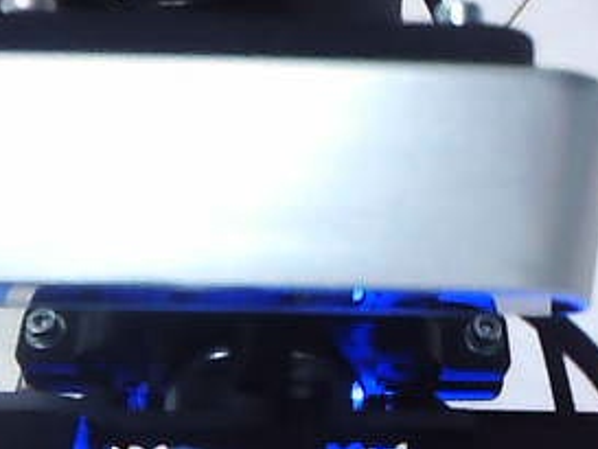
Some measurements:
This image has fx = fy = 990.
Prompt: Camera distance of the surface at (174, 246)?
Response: I'd estimate 8.8 cm.

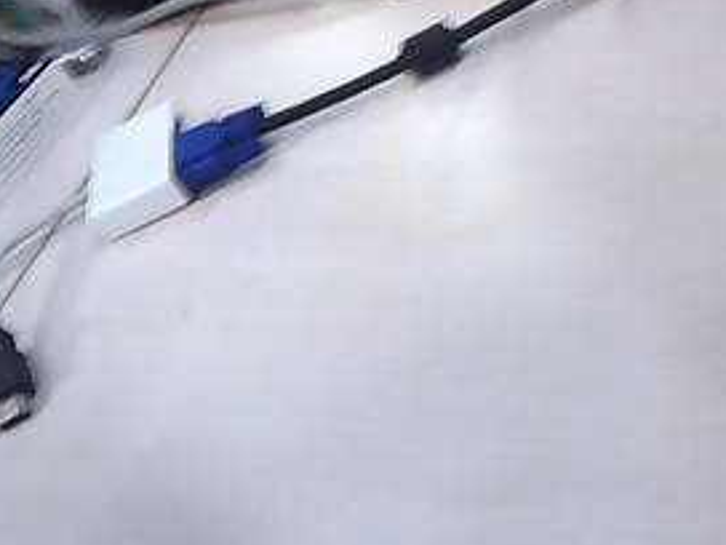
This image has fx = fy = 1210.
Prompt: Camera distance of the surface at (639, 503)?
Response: I'd estimate 30.0 cm.

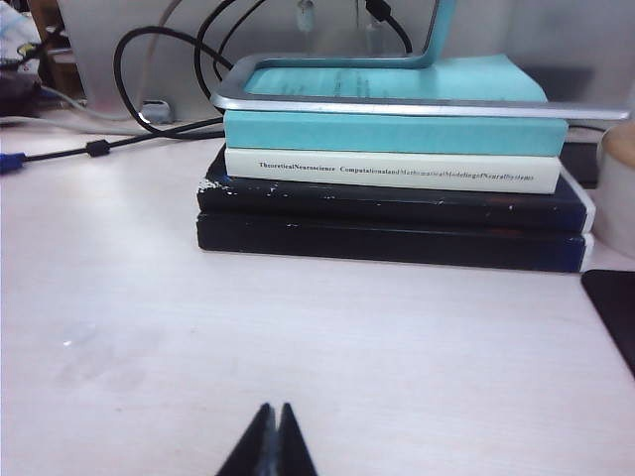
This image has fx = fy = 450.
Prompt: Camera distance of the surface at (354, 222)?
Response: I'd estimate 33.7 cm.

